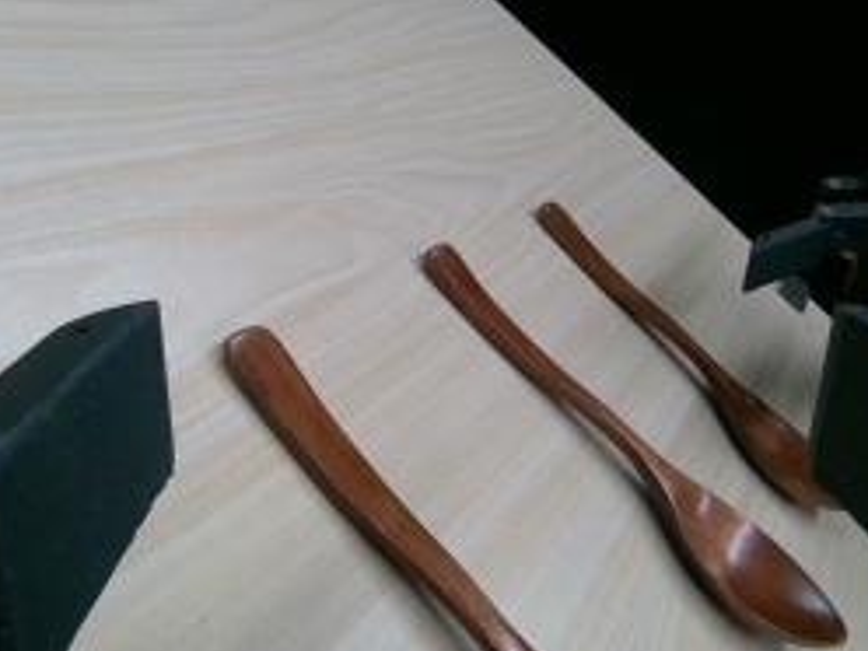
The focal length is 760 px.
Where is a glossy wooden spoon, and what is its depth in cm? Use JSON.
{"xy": [764, 593], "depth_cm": 24.1}
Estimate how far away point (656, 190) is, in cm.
47.5
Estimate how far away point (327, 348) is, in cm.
22.4
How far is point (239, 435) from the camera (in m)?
0.187
